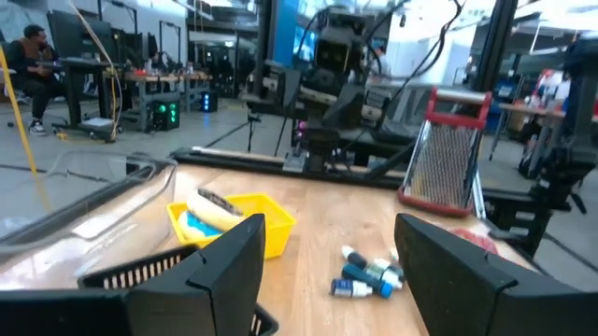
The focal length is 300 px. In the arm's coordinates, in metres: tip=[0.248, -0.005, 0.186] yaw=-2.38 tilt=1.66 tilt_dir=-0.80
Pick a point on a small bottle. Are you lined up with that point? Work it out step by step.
Small bottle: at (348, 288)
Spot straight below the gripper: below the picture
Error right in the picture ≈ 0.064 m
Error up in the picture ≈ 0.210 m
Picture right, in the arm's axes = (cos(yaw), sin(yaw)) = (cos(-2.38), sin(-2.38)) = (-0.724, -0.690)
Picture up, in the arm's axes = (-sin(yaw), cos(yaw)) = (0.690, -0.724)
Move = error right × picture right + error up × picture up = 0.064 × (-0.724, -0.690) + 0.210 × (0.690, -0.724) = (0.099, -0.196) m
New position = tip + move = (0.248, -0.005) + (0.099, -0.196) = (0.347, -0.201) m
Length of the move = √(0.099² + (-0.196)²) = 0.220 m
Lined up (within 0.02 m)? 0.220 ≥ 0.02, so no
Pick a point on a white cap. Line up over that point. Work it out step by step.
White cap: at (348, 250)
Spot straight below the gripper: below the picture
Error right in the picture ≈ 0.076 m
Error up in the picture ≈ 0.300 m
Picture right, in the arm's axes = (cos(yaw), sin(yaw)) = (cos(-2.38), sin(-2.38)) = (-0.724, -0.690)
Picture up, in the arm's axes = (-sin(yaw), cos(yaw)) = (0.690, -0.724)
Move = error right × picture right + error up × picture up = 0.076 × (-0.724, -0.690) + 0.300 × (0.690, -0.724) = (0.152, -0.270) m
New position = tip + move = (0.248, -0.005) + (0.152, -0.270) = (0.400, -0.275) m
Length of the move = √(0.152² + (-0.270)²) = 0.310 m
Already lined up (within 0.02 m)? 0.310 ≥ 0.02, so no
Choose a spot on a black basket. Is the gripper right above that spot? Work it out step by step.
Black basket: at (125, 275)
Spot straight below the gripper: below the picture
Error right in the picture ≈ -0.167 m
Error up in the picture ≈ 0.155 m
Picture right, in the arm's axes = (cos(yaw), sin(yaw)) = (cos(-2.38), sin(-2.38)) = (-0.724, -0.690)
Picture up, in the arm's axes = (-sin(yaw), cos(yaw)) = (0.690, -0.724)
Move = error right × picture right + error up × picture up = -0.167 × (-0.724, -0.690) + 0.155 × (0.690, -0.724) = (0.228, 0.003) m
New position = tip + move = (0.248, -0.005) + (0.228, 0.003) = (0.476, -0.002) m
Length of the move = √(0.228² + 0.003²) = 0.228 m
Lined up (within 0.02 m)? 0.228 ≥ 0.02, so no
